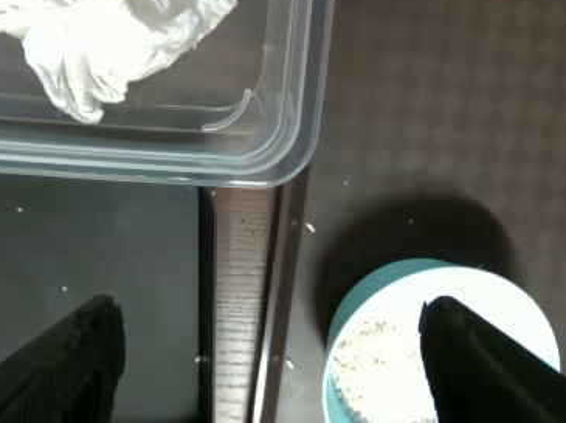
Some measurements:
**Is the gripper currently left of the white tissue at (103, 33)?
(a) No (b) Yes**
a

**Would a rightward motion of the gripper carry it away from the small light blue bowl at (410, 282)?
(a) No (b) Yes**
a

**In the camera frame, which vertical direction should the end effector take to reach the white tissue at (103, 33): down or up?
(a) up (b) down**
a

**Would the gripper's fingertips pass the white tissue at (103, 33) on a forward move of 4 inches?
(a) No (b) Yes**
a

